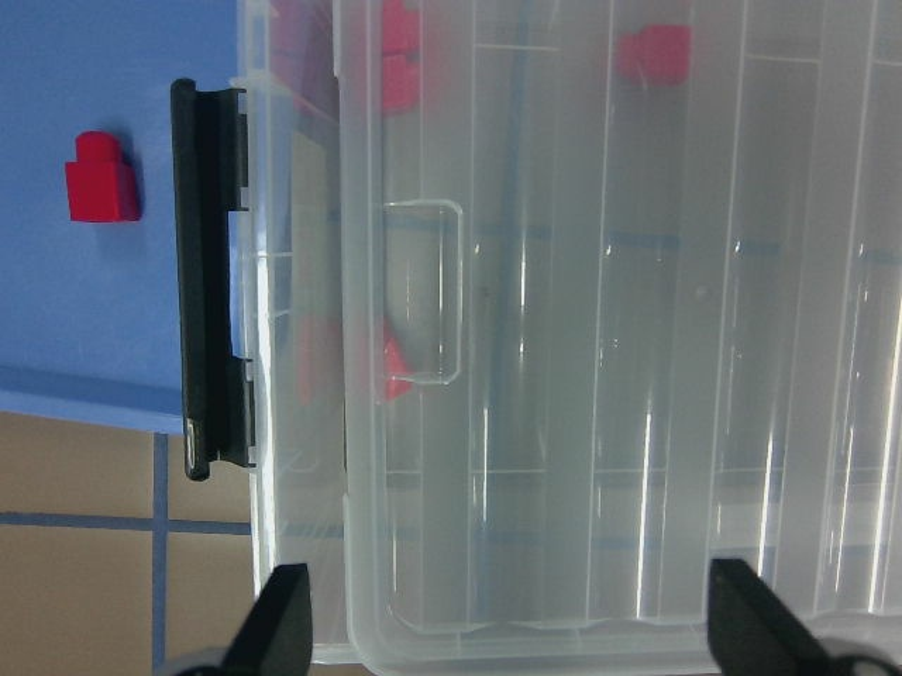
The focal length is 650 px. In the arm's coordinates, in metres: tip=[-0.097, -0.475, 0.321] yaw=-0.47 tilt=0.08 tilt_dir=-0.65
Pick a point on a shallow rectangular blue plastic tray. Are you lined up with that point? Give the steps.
Shallow rectangular blue plastic tray: at (89, 292)
Going straight down, the gripper lands at: (440, 364)
Error right in the image ≈ -0.241 m
Error up in the image ≈ 0.058 m
Image right, in the arm's axes = (cos(yaw), sin(yaw)) = (cos(-0.47), sin(-0.47)) = (0.892, -0.453)
Image up, in the arm's axes = (-sin(yaw), cos(yaw)) = (0.453, 0.892)
Move = error right × image right + error up × image up = -0.241 × (0.892, -0.453) + 0.058 × (0.453, 0.892) = (-0.189, 0.161) m
New position = tip + move = (-0.097, -0.475) + (-0.189, 0.161) = (-0.286, -0.314) m
Distance to move = √((-0.189)² + 0.161²) = 0.248 m
Lined up (within 0.02 m)? 0.248 ≥ 0.02, so no
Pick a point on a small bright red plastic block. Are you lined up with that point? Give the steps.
Small bright red plastic block: at (102, 186)
Going straight down, the gripper lands at: (440, 364)
Error right in the image ≈ -0.212 m
Error up in the image ≈ 0.127 m
Image right, in the arm's axes = (cos(yaw), sin(yaw)) = (cos(-0.47), sin(-0.47)) = (0.892, -0.453)
Image up, in the arm's axes = (-sin(yaw), cos(yaw)) = (0.453, 0.892)
Move = error right × image right + error up × image up = -0.212 × (0.892, -0.453) + 0.127 × (0.453, 0.892) = (-0.132, 0.209) m
New position = tip + move = (-0.097, -0.475) + (-0.132, 0.209) = (-0.229, -0.266) m
Distance to move = √((-0.132)² + 0.209²) = 0.247 m
Lined up (within 0.02 m)? 0.247 ≥ 0.02, so no
